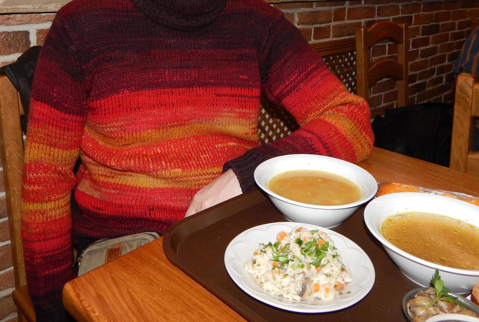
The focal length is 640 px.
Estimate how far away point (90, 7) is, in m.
1.08
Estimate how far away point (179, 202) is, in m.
1.14
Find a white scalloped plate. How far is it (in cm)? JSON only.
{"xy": [269, 233], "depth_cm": 87.5}
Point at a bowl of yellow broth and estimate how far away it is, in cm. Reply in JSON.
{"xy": [314, 187], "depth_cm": 97.0}
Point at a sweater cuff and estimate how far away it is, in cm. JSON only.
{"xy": [245, 168], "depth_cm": 103.9}
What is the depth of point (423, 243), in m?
0.83
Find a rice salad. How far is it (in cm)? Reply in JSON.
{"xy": [299, 266], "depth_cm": 80.5}
